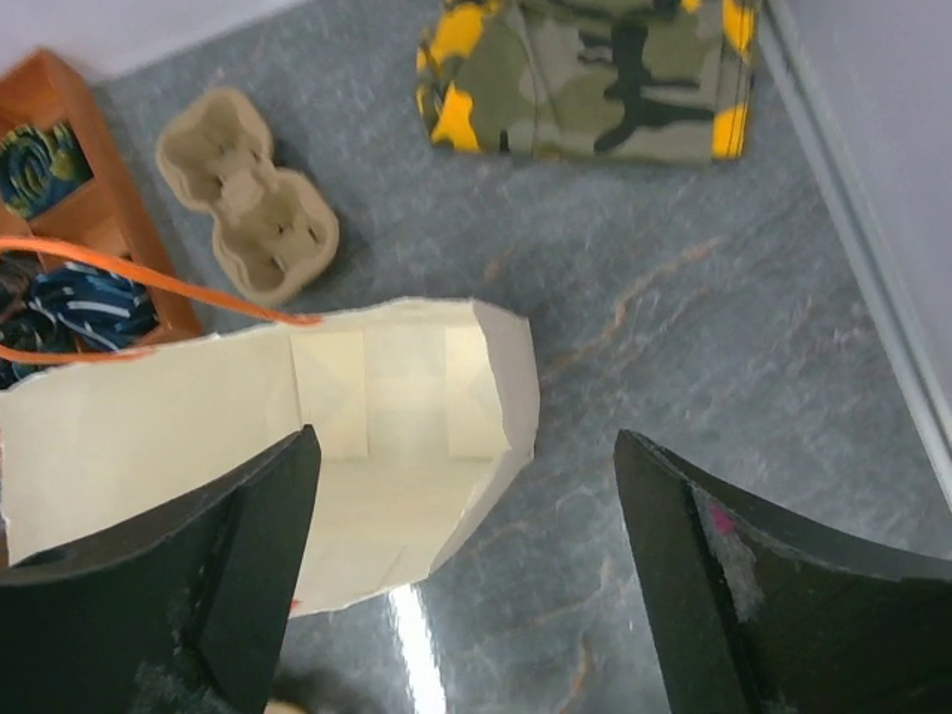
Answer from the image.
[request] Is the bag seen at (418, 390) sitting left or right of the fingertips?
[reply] left
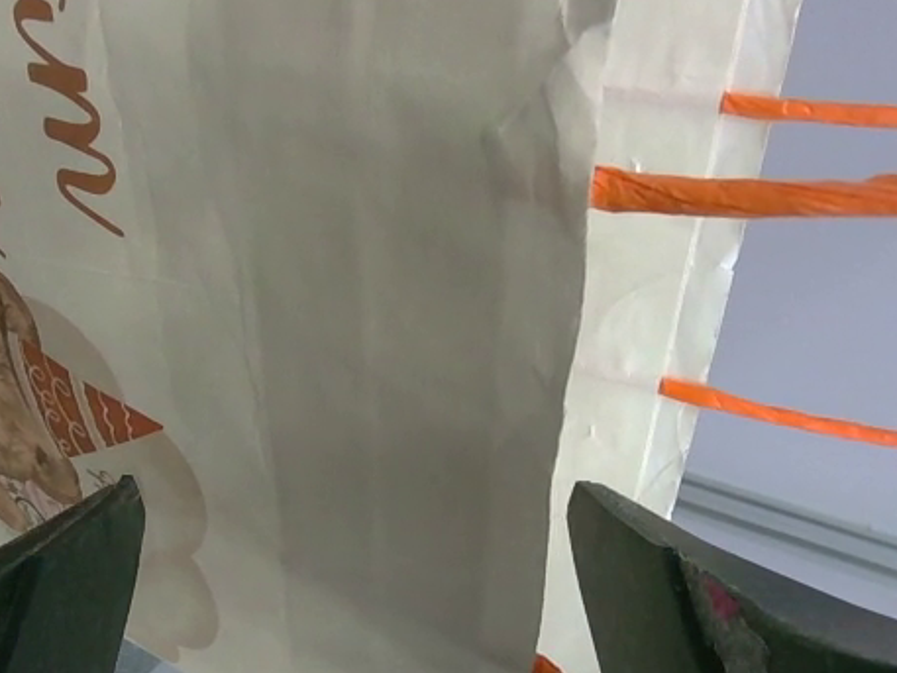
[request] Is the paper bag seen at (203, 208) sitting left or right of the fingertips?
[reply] left
